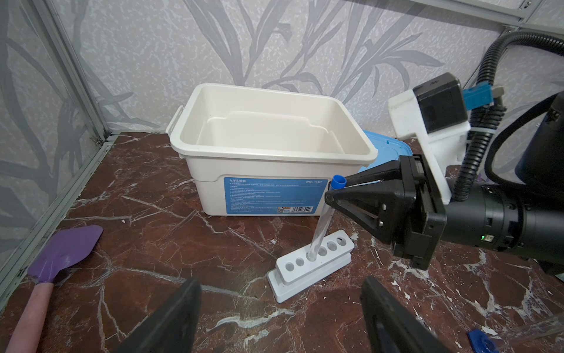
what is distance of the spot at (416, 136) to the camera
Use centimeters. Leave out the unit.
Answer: 15.7
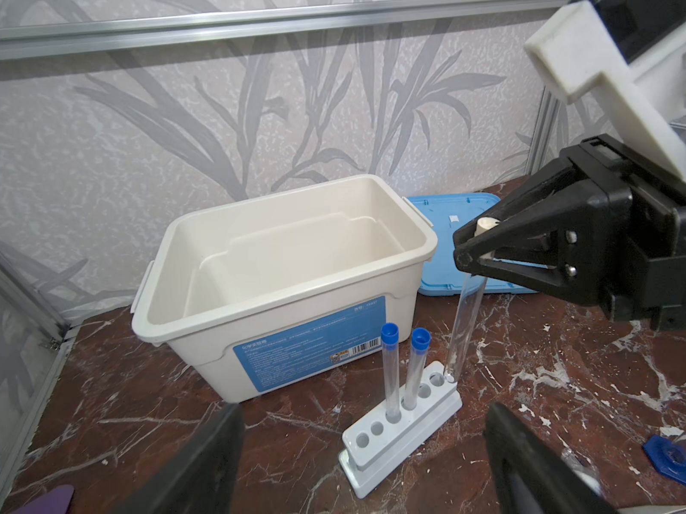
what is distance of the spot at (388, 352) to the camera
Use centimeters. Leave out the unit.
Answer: 25.5
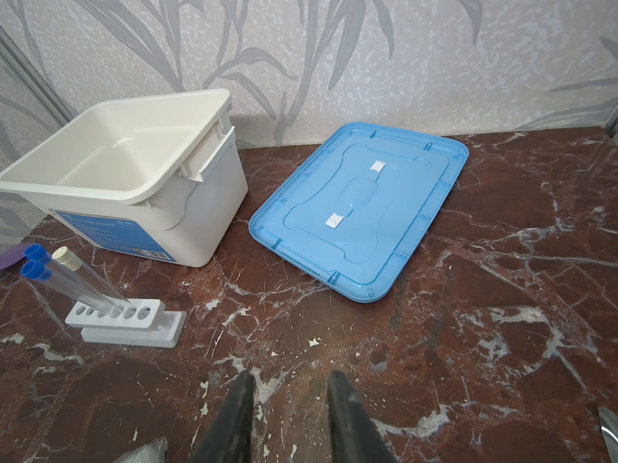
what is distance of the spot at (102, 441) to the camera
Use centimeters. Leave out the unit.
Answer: 27.9
